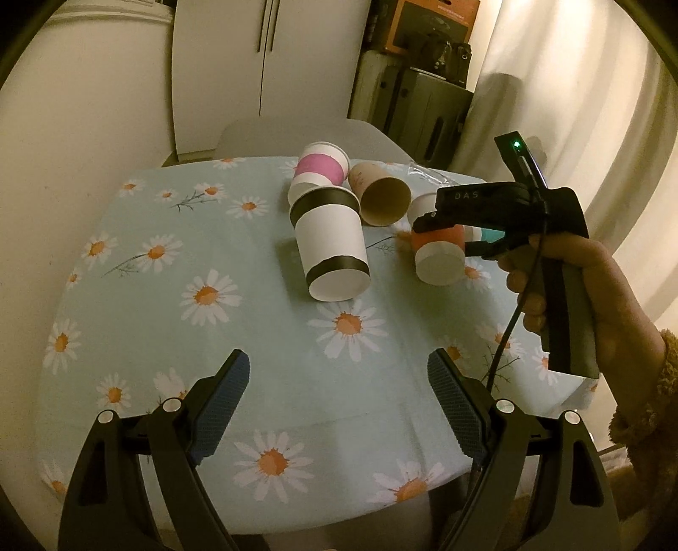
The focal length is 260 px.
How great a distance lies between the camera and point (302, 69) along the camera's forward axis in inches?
40.07

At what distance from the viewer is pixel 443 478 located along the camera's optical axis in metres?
0.149

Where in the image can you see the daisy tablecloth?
(254,339)

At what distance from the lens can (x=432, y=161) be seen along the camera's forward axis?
107.3 centimetres

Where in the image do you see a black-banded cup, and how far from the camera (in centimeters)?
[333,246], 21.1 centimeters

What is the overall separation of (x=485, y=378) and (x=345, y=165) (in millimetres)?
306

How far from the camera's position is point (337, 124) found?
2.450 feet

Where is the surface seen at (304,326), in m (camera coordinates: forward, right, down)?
(0.221, -0.031, 0.036)

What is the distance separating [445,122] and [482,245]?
0.985 metres

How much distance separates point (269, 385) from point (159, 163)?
1401mm

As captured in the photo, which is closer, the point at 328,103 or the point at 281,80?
the point at 281,80

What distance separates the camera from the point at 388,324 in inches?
9.30

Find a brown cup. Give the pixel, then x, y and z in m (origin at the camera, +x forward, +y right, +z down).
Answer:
[382,197], at (0.326, 0.054, -0.112)

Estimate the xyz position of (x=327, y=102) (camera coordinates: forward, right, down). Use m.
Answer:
(1.202, -0.073, -1.005)

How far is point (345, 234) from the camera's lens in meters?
0.219

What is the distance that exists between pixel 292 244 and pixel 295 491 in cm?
23.6

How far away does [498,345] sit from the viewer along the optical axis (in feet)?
0.786

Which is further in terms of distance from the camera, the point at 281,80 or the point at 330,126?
the point at 281,80

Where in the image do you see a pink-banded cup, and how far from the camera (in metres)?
(320, 168), 0.295 metres

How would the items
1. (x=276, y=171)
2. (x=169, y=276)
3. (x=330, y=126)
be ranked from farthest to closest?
(x=330, y=126)
(x=276, y=171)
(x=169, y=276)

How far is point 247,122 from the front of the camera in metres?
0.676
